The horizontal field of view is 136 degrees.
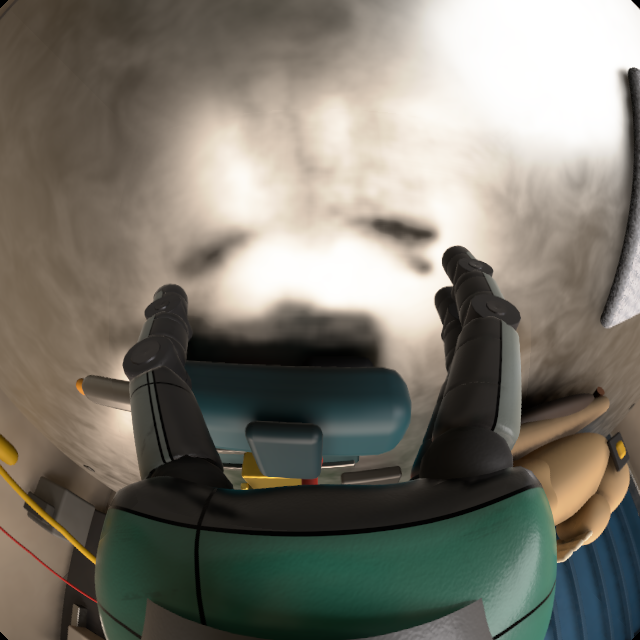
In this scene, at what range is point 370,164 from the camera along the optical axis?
0.371ft

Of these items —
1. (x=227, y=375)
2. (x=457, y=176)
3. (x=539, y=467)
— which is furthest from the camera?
(x=539, y=467)

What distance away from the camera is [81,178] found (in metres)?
0.100

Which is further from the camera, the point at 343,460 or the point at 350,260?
the point at 343,460

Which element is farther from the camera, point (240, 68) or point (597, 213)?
point (597, 213)

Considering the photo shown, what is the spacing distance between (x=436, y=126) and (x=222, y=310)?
0.160 meters

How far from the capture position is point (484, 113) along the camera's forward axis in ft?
0.302

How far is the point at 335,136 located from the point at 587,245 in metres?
0.209

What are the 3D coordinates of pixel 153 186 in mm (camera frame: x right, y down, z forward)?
(-88, -71, 112)

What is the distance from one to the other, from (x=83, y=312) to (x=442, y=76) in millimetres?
281

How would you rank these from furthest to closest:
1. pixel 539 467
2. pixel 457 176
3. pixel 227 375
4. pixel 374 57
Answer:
pixel 539 467 > pixel 227 375 > pixel 457 176 > pixel 374 57

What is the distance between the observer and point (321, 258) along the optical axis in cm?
14.3

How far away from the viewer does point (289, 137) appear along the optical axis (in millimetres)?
105

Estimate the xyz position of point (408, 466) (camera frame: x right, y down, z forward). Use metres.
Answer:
(0.121, 0.200, 0.316)

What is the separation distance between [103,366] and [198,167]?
0.657 ft

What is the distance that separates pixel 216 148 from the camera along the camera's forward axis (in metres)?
0.105

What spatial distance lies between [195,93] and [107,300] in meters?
0.147

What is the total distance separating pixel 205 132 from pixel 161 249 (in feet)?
0.231

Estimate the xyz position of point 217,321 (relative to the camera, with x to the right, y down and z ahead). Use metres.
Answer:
(-0.066, 0.001, 0.165)

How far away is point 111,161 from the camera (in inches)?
3.88

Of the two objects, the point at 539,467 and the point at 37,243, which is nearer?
the point at 37,243

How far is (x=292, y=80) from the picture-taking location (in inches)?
3.44

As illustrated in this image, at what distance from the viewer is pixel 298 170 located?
115 mm
